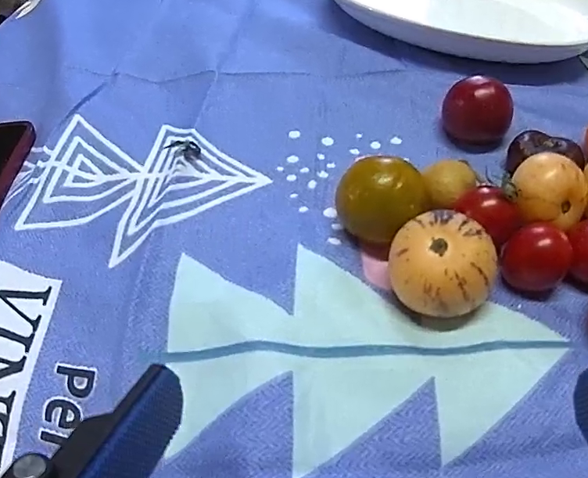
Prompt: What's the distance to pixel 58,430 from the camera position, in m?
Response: 0.155 metres

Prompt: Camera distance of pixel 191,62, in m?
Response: 0.325 metres

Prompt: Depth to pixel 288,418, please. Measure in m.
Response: 0.157 metres

